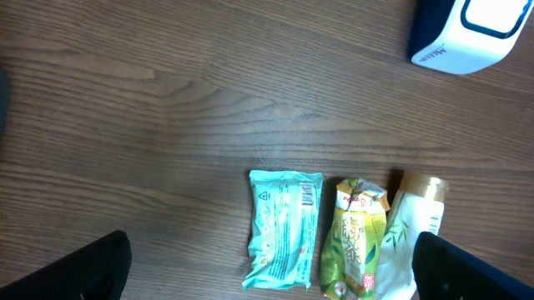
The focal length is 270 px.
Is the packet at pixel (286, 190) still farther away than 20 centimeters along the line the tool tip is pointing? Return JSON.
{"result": false}
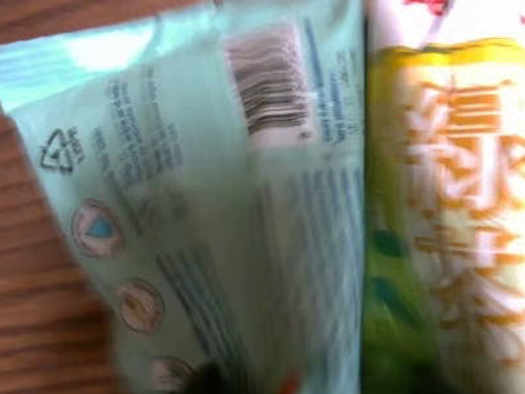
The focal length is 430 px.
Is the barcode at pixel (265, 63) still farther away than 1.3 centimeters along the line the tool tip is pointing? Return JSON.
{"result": true}
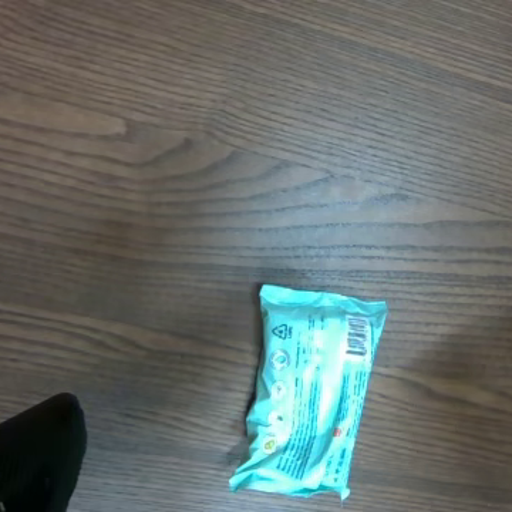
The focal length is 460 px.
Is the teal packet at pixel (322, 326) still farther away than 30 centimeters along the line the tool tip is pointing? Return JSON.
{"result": false}
